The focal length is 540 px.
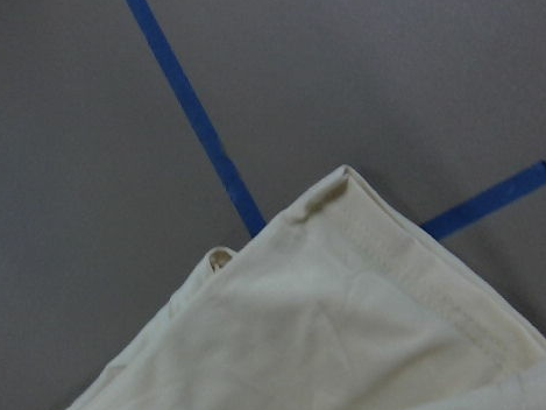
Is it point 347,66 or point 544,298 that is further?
point 347,66

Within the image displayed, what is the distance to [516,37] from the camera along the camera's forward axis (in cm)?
24.7

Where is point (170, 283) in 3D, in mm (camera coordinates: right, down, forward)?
(-54, 41, 281)

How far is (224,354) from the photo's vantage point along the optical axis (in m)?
0.26

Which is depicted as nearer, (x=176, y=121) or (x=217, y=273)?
(x=217, y=273)

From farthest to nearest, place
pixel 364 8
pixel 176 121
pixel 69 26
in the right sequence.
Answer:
pixel 69 26, pixel 176 121, pixel 364 8

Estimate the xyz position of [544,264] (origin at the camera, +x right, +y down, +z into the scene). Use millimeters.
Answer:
(117, 26, 237)

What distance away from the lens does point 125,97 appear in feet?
0.97

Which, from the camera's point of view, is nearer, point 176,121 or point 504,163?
point 504,163

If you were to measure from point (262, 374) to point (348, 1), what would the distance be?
18.6 centimetres

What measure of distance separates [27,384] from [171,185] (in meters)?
0.14

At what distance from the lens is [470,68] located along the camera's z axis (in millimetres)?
251

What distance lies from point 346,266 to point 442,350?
5.5cm

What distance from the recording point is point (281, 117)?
0.27 metres

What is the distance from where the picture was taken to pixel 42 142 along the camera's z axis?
0.31 m

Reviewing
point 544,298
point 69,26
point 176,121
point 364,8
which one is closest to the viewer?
point 544,298

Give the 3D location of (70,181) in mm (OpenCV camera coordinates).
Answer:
(-115, -14, 301)

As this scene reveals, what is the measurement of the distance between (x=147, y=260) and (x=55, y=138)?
9.2 cm

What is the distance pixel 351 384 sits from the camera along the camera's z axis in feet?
0.80

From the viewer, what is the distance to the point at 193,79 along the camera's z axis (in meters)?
0.29

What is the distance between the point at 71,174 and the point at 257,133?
11.1cm

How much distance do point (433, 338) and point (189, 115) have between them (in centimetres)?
16.3

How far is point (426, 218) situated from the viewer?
251mm
